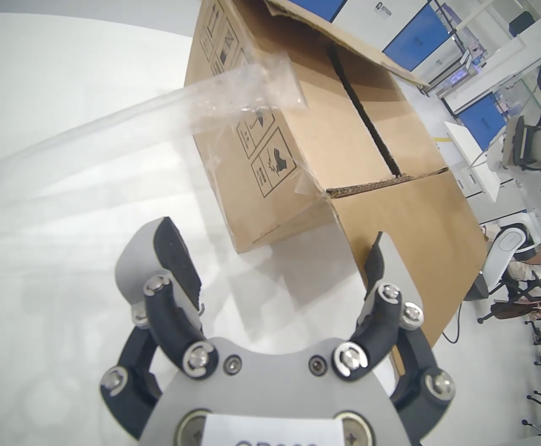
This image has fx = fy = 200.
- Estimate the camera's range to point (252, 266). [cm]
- The camera is 26.2 cm from point (252, 266).
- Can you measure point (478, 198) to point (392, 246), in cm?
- Roughly 315.4 cm.
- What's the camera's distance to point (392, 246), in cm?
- Looks like 10.9 cm.
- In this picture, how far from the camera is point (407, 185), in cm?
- Roughly 19.0 cm.
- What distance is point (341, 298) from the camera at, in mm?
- Around 317 mm.
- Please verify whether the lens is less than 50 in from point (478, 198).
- No.
